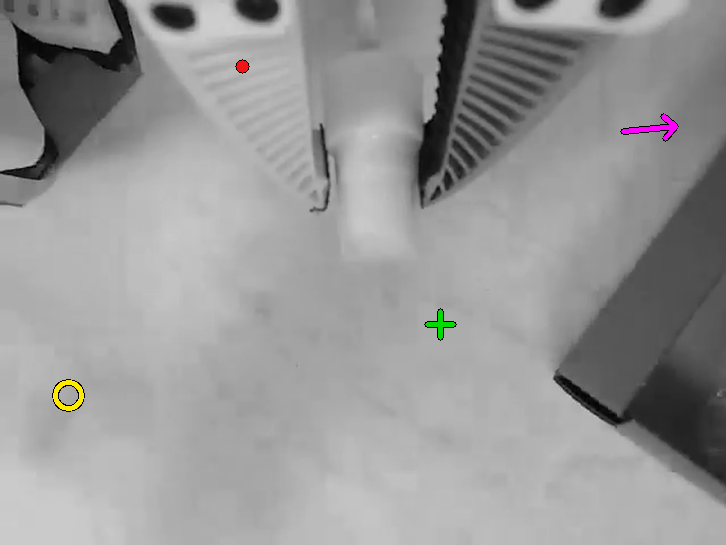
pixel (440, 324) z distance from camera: 8 in.
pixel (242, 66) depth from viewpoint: 4 in.
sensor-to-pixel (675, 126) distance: 8 in.
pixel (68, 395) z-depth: 8 in.
